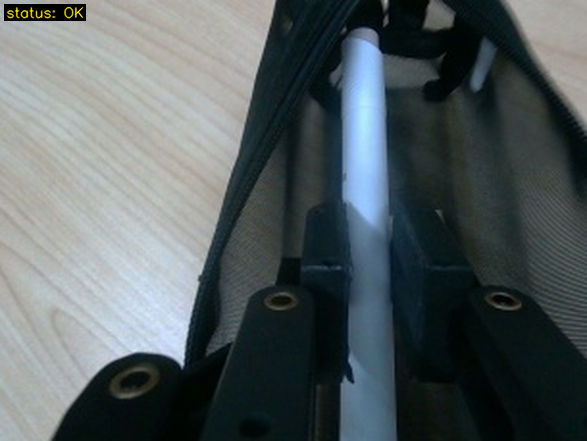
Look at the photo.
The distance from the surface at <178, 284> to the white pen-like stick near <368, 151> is 0.093 meters.
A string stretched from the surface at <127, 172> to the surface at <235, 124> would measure 0.052 meters.
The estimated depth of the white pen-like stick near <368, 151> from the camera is 0.122 meters.
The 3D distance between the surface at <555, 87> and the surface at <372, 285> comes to 0.124 meters.
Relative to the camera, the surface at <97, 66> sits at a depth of 0.211 meters.
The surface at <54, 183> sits 0.194 meters from the camera.
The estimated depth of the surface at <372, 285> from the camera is 0.101 meters.
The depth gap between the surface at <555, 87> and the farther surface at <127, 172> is 0.031 meters.
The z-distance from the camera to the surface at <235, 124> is 0.185 meters.
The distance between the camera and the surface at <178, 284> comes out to 0.168 meters.
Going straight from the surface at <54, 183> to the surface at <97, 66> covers 0.062 meters.
